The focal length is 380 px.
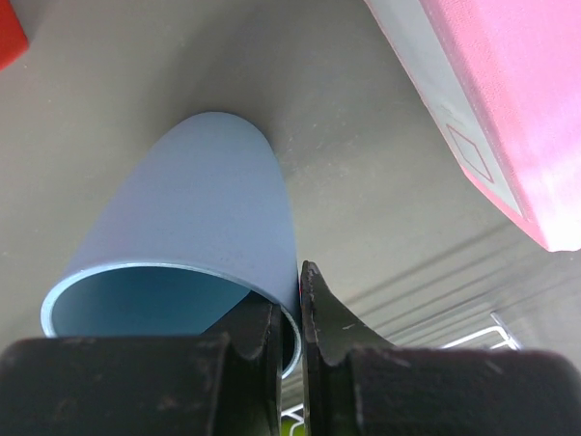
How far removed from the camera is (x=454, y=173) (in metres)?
0.205

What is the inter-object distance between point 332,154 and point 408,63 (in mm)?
58

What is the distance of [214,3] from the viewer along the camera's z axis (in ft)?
0.484

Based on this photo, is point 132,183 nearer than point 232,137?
Yes

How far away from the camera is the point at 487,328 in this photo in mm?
305

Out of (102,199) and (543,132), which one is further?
(102,199)

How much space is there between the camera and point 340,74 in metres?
0.168

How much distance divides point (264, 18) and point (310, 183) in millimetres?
84

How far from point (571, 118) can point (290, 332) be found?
0.098 m

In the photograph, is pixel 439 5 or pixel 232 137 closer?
pixel 439 5

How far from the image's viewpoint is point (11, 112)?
0.172 m

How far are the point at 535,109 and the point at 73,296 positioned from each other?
0.144m

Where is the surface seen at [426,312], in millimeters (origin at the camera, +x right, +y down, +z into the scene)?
(103, 72, 286)

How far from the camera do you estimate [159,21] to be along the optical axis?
15.1 centimetres

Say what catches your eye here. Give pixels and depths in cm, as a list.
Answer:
- cup (209, 210): 10.7 cm
- pink binder (517, 95): 9.9 cm

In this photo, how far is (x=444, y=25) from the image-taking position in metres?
0.093

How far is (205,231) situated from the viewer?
0.331 feet

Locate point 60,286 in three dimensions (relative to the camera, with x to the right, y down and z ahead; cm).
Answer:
(-6.0, 1.8, 9.7)
